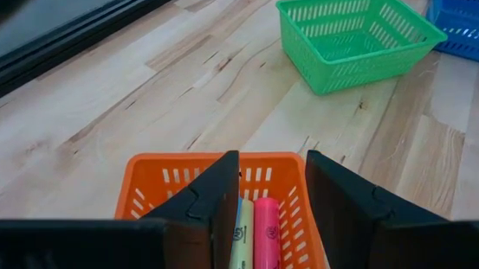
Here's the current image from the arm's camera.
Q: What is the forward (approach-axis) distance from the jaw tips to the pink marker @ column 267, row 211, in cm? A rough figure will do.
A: roughly 7cm
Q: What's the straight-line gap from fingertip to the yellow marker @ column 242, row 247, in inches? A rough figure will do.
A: roughly 4in
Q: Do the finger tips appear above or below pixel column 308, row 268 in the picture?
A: above
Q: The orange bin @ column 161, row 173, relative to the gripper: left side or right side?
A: left
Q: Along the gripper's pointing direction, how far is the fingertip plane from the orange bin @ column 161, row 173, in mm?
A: roughly 66mm
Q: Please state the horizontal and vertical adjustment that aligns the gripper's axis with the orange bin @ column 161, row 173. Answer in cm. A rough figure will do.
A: left by 7cm, then down by 4cm
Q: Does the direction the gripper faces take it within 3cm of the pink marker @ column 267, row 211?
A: no
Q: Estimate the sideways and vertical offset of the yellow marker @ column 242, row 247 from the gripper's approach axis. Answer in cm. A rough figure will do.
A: left by 1cm, then down by 9cm
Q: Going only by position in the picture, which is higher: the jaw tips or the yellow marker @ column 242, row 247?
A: the jaw tips
